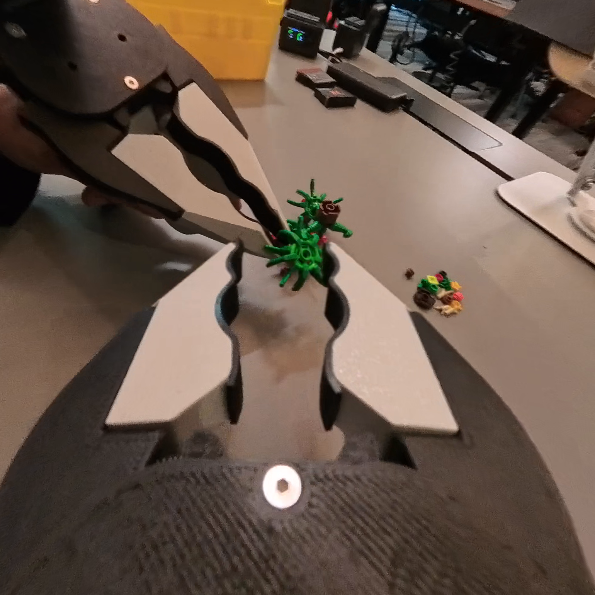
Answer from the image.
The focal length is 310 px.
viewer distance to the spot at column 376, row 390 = 72 mm
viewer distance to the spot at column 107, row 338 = 172 mm
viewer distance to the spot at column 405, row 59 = 3318 mm
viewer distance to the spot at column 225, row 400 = 72 mm
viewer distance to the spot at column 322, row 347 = 204 mm
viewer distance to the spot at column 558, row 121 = 3142 mm
